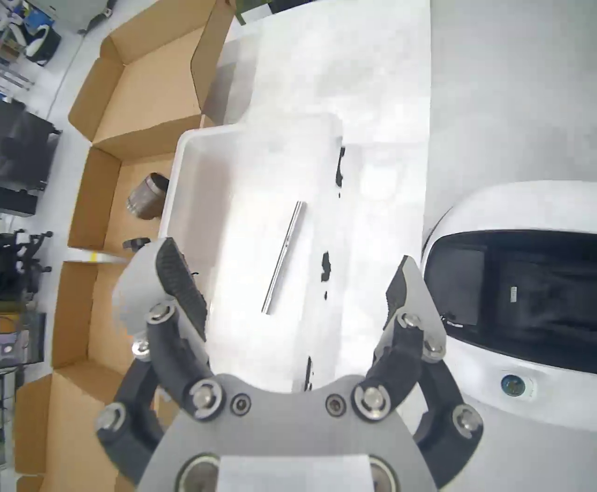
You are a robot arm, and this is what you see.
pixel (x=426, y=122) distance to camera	10.0 inches
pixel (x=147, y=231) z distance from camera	16.3 inches
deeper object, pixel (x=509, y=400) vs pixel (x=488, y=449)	pixel (x=488, y=449)
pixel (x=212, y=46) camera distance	12.1 inches
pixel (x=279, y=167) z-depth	12.5 inches
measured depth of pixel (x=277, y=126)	9.2 inches
